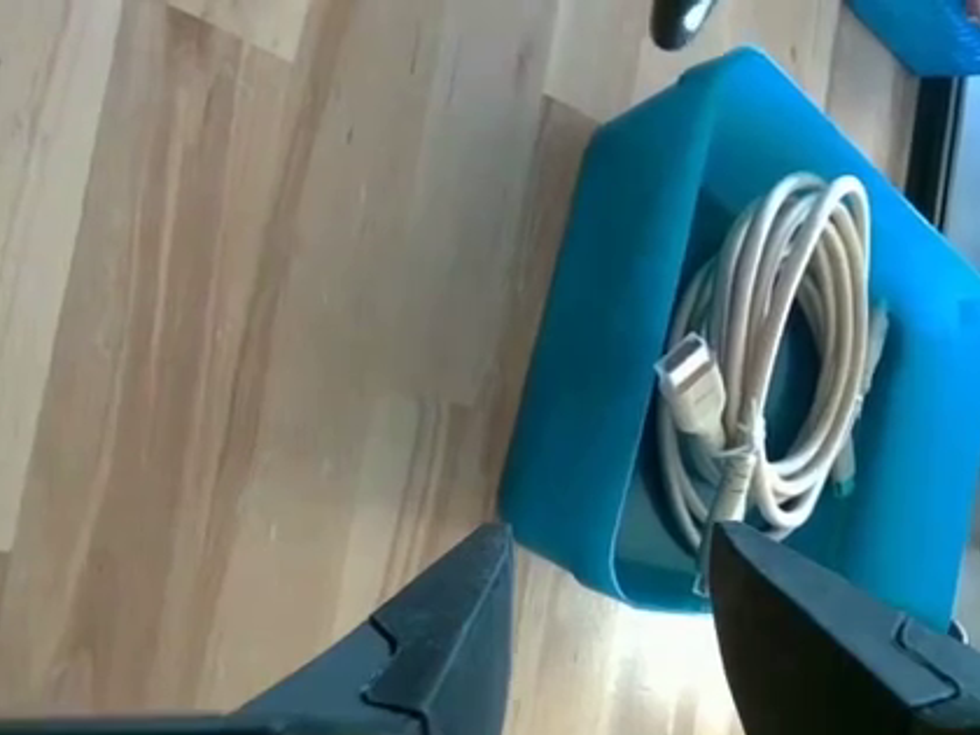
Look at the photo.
If the image were cropped to keep only x >= width / 2, would the blue perforated basket seen at x=927, y=33 be cut out? -> No.
If this photo were rotated 360 degrees, which side would the blue perforated basket seen at x=927, y=33 be on, right or left? -> Right.
If a crop mistakenly cut the part of the blue bin seen at x=778, y=141 out of the photo, which half was removed, right or left? -> Right.
